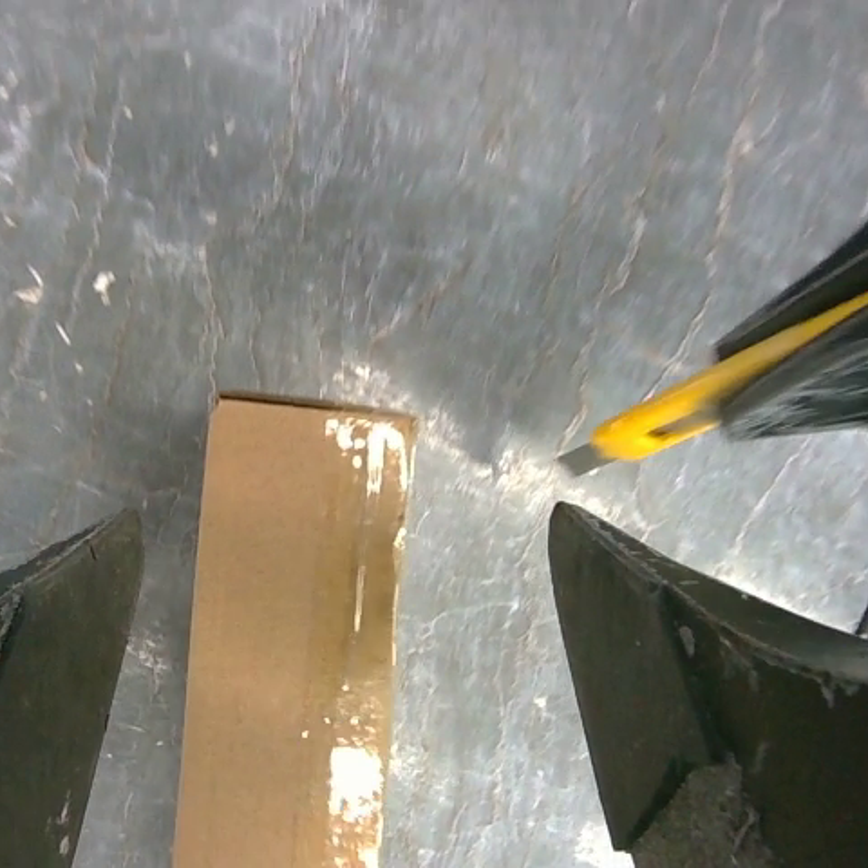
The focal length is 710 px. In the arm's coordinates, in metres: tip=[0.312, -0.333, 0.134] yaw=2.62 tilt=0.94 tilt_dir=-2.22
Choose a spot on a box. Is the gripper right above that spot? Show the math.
Box: at (288, 633)
Spot straight below the gripper: (327, 521)
Gap right in the image ≈ -0.009 m
Gap up in the image ≈ -0.027 m
Image right, in the arm's axes = (cos(yaw), sin(yaw)) = (cos(2.62), sin(2.62)) = (-0.867, 0.498)
Image up, in the arm's axes = (-sin(yaw), cos(yaw)) = (-0.498, -0.867)
Move = gap right * image right + gap up * image up = -0.009 * (-0.867, 0.498) + (-0.027) * (-0.498, -0.867) = (0.021, 0.019) m
Target = tip + move = (0.312, -0.333) + (0.021, 0.019) = (0.333, -0.314) m
Distance to move = sqrt(0.021^2 + 0.019^2) = 0.028 m
Lined up (within 0.02 m)? 0.028 >= 0.02, so no
